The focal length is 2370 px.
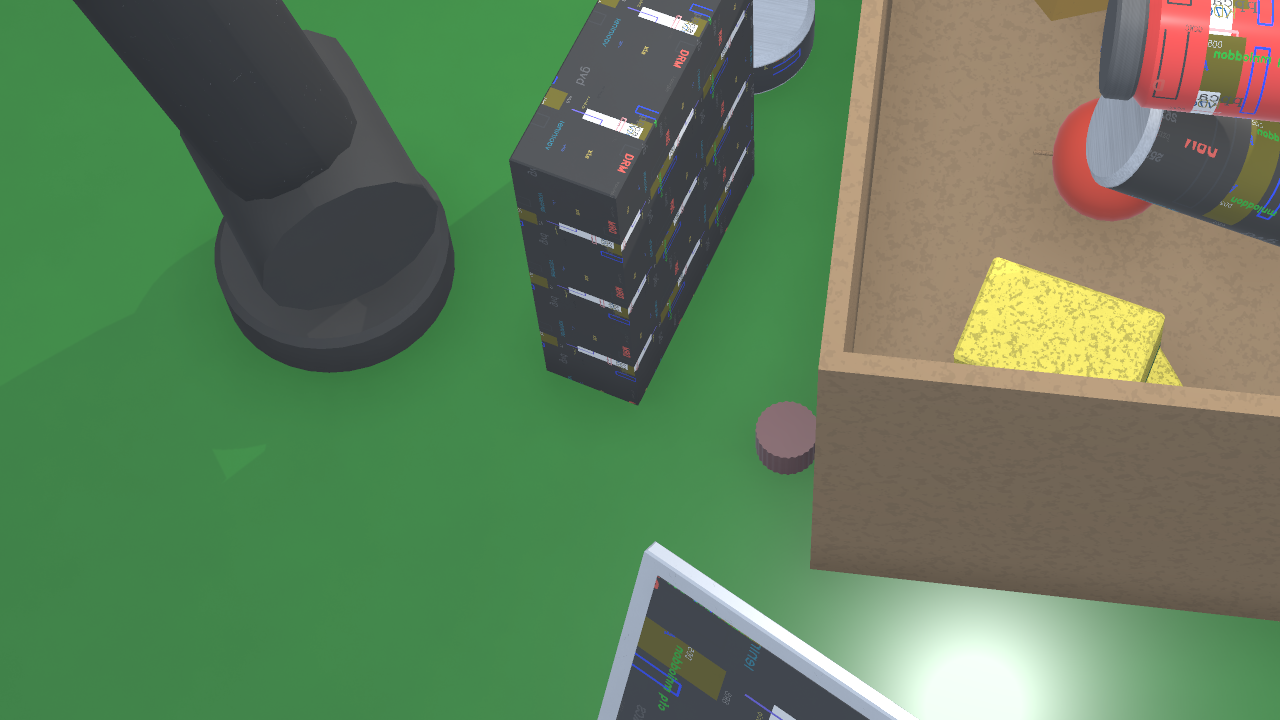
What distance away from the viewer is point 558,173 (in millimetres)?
1065

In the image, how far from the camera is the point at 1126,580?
3.786 ft

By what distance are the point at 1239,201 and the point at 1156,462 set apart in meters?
0.20

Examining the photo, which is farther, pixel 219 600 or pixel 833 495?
pixel 219 600

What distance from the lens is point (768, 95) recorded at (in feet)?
4.36

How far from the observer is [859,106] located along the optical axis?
3.483 feet

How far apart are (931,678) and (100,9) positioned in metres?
0.51

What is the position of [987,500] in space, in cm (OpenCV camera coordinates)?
(16.0, 6.5, 109.4)

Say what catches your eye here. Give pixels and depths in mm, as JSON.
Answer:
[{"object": "sponge", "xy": [1057, 327], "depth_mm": 1171}]

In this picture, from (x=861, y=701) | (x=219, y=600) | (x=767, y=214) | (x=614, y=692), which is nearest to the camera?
(x=861, y=701)

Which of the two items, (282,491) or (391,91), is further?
(391,91)

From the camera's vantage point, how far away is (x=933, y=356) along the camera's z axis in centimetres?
124.6

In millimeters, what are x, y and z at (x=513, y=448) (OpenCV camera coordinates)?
(-66, 46, 1236)

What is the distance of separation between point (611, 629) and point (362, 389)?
191mm

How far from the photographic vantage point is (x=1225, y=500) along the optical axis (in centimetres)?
105.9

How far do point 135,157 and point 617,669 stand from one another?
465mm

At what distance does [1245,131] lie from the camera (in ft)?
3.84

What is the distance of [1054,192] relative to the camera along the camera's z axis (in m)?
1.29
